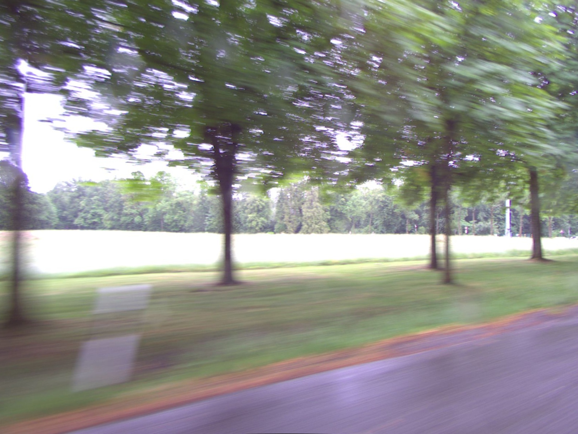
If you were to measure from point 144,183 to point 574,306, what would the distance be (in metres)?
13.6

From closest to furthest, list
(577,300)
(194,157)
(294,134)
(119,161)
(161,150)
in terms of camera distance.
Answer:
1. (294,134)
2. (577,300)
3. (119,161)
4. (161,150)
5. (194,157)

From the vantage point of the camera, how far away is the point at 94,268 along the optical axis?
15128 millimetres

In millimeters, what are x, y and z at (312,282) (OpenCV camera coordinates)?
(739, 2007, 11383)

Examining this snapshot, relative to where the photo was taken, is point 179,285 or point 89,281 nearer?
point 179,285

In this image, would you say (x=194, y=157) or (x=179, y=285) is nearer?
(x=179, y=285)

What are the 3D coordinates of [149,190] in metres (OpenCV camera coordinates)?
(-5.67, -1.04, 14.46)

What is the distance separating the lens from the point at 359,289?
9.20 m

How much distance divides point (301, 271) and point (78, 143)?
9.37 m

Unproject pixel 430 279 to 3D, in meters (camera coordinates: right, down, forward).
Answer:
(4.43, 1.89, 11.14)

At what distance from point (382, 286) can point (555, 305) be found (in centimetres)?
389

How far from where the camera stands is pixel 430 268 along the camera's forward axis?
1581 centimetres

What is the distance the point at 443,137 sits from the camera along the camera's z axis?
41.4 feet

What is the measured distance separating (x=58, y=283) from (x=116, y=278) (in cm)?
174

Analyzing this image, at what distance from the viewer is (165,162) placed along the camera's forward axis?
14.1 m

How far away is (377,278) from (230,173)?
6.08 metres

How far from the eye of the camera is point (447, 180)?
1038 cm

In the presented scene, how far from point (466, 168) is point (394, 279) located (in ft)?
35.1

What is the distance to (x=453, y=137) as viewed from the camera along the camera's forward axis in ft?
36.0

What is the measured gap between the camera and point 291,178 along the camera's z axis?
17077 mm

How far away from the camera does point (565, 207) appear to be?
30.3 m

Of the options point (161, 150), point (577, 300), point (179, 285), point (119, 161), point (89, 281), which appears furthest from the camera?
point (161, 150)
